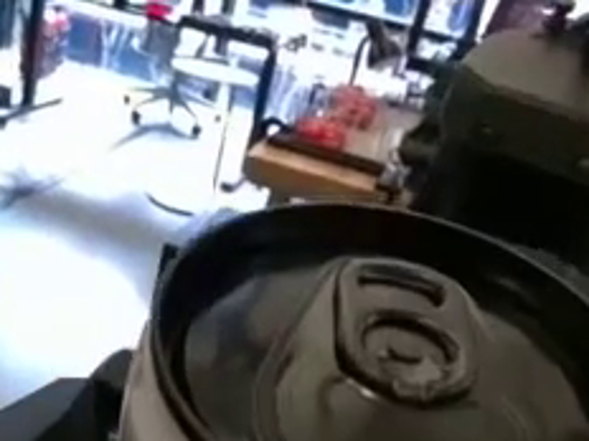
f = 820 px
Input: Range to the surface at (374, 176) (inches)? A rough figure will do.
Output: 80 inches.
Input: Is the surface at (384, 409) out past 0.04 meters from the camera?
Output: Yes.
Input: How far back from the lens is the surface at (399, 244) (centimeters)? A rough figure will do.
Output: 11 centimeters.
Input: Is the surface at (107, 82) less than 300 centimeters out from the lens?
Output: No.
